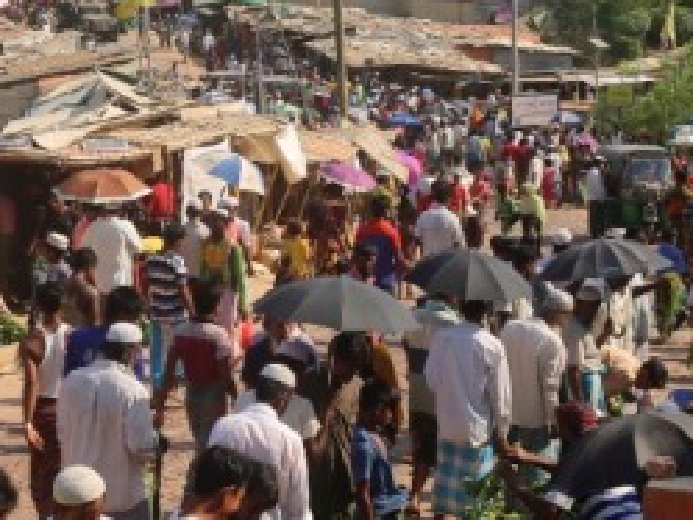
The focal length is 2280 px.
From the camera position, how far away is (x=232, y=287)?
14.8 metres

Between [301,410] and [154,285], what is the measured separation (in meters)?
4.51

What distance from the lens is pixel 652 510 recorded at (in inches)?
296

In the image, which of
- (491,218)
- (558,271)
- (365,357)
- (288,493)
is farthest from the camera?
(491,218)

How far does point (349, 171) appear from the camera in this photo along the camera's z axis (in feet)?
73.2

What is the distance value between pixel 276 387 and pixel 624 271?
5.47 metres

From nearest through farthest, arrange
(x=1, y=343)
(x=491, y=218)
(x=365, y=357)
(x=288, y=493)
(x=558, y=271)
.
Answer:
(x=288, y=493)
(x=365, y=357)
(x=558, y=271)
(x=1, y=343)
(x=491, y=218)

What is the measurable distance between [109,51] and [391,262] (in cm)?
1789

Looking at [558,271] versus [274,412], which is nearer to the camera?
[274,412]

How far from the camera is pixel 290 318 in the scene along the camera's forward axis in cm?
1098

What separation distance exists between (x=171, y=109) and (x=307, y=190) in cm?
230

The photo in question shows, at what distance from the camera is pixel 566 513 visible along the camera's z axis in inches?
359

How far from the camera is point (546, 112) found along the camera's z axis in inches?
1444

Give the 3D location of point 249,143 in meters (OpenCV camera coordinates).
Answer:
(-0.97, -1.17, 22.79)

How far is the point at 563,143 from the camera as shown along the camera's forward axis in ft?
109

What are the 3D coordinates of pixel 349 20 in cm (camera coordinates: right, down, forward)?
(6, -526, 5026)

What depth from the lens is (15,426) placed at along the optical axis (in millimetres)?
14401

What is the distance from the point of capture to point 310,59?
48.4 meters

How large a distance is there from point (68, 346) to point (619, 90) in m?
31.8

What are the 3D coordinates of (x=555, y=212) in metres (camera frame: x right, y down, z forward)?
(2.73, -0.62, 30.38)

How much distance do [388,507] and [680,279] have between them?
7.80 metres

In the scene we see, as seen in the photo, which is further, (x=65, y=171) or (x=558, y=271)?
(x=65, y=171)
